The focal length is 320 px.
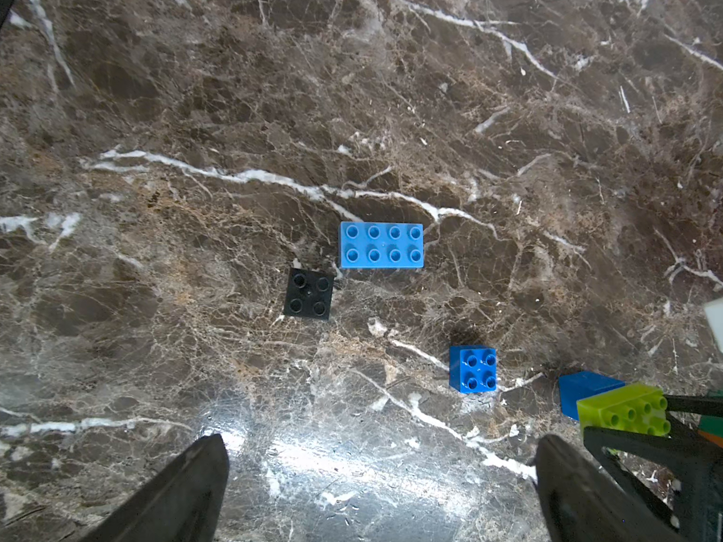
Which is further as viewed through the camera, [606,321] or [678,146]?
[678,146]

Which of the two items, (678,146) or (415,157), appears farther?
(678,146)

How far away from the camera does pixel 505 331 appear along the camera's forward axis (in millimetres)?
274

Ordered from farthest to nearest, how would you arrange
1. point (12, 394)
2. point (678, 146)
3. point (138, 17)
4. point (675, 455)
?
point (678, 146) > point (138, 17) > point (12, 394) > point (675, 455)

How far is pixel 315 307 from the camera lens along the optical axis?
22.5cm

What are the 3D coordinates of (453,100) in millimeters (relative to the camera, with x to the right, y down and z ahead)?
(81, -139, 274)

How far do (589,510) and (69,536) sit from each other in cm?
30.0

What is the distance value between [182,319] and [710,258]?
1.679ft

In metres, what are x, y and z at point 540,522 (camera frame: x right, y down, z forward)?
(0.159, 0.209, 0.271)

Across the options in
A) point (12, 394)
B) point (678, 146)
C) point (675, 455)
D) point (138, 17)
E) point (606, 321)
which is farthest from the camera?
point (678, 146)

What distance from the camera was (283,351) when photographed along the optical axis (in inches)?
9.45

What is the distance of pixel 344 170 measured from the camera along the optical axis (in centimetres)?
25.5

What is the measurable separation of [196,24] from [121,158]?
0.353 feet

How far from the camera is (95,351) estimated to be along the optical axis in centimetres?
21.9

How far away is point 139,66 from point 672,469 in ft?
1.332

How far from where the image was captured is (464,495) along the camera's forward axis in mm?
260

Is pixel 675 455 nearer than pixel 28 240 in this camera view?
Yes

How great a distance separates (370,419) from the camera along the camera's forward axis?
0.249 meters

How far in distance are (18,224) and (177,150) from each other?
0.346 feet

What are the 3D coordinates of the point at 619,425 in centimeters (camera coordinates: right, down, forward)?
(18.4, 10.3, 21.6)

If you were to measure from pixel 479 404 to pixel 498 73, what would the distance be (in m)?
0.277

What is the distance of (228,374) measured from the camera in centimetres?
23.3

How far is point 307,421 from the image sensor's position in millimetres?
241
